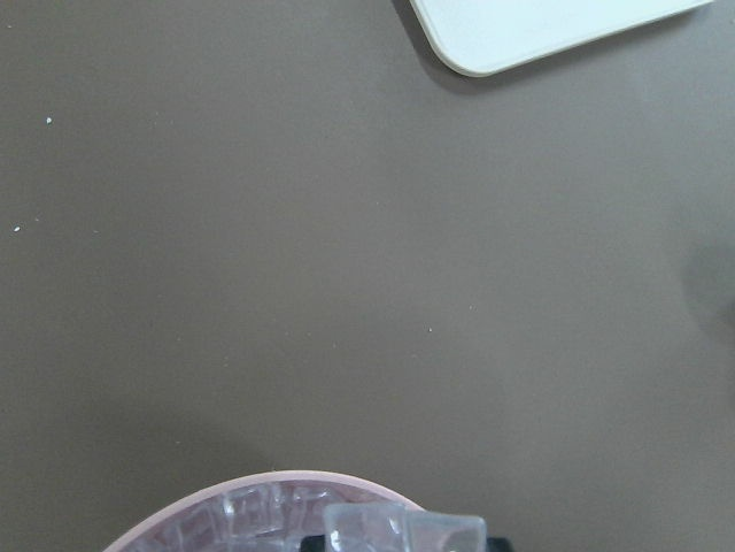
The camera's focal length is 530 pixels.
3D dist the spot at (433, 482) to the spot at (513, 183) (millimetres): 209
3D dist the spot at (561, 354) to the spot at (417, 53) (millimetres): 232
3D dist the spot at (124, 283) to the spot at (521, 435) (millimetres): 260
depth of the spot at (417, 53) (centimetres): 38
